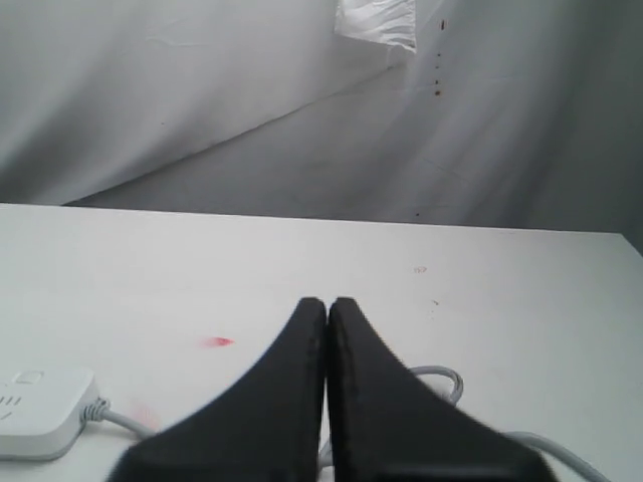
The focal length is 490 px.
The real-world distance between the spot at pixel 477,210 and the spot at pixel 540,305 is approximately 44.9 cm.
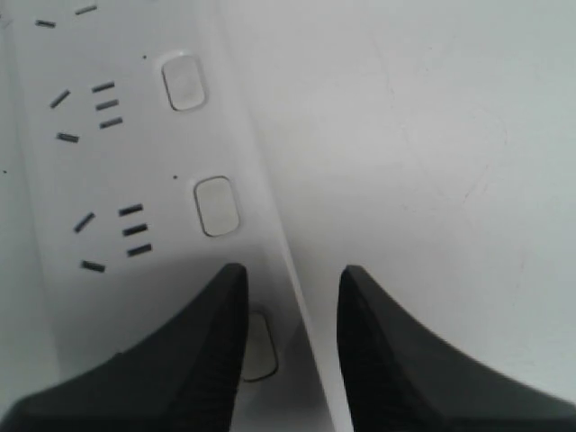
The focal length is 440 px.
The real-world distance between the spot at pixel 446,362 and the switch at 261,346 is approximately 6.1 cm.
